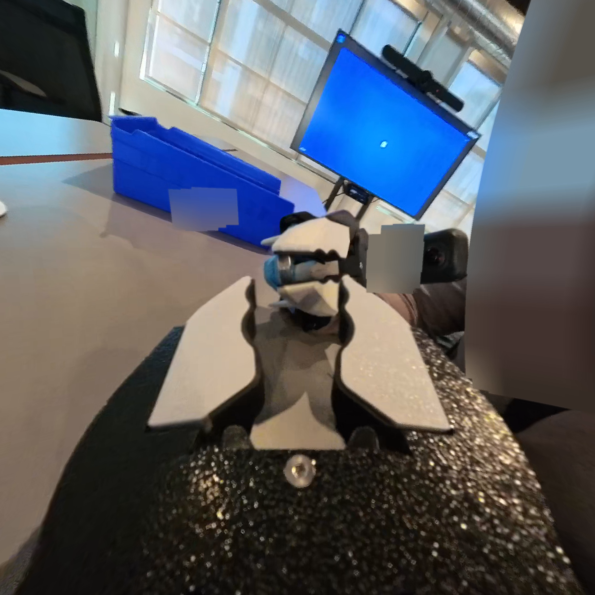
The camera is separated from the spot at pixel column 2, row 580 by 10 cm.
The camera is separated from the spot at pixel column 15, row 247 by 22 cm.
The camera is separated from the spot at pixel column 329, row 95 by 232 cm.
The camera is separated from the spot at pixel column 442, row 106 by 236 cm.
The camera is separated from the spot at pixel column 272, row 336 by 29 cm.
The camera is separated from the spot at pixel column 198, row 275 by 32 cm.
